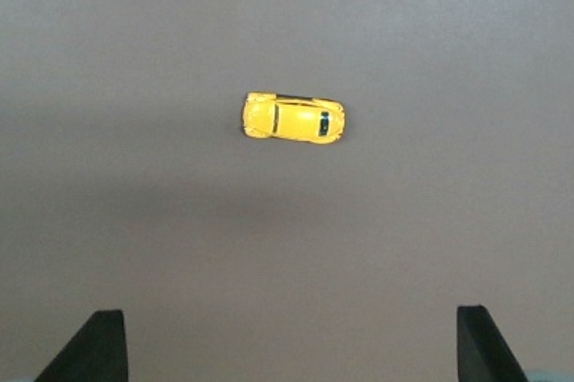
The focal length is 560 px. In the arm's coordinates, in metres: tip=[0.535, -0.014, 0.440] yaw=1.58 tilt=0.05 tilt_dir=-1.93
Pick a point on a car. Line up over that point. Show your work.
Car: pixel (308, 119)
Spot straight below the gripper: (334, 129)
Gap right in the picture ≈ -0.025 m
Gap up in the picture ≈ 0.011 m
Picture right, in the arm's axes = (cos(yaw), sin(yaw)) = (cos(1.58), sin(1.58)) = (-0.009, 1.000)
Picture up, in the arm's axes = (-sin(yaw), cos(yaw)) = (-1.000, -0.009)
Move = gap right * picture right + gap up * picture up = -0.025 * (-0.009, 1.000) + 0.011 * (-1.000, -0.009) = (-0.011, -0.025) m
Target = tip + move = (0.535, -0.014) + (-0.011, -0.025) = (0.524, -0.039) m
Distance to move = sqrt((-0.011)^2 + (-0.025)^2) = 0.027 m
Lined up to begin with (within 0.02 m)? 0.027 >= 0.02, so no
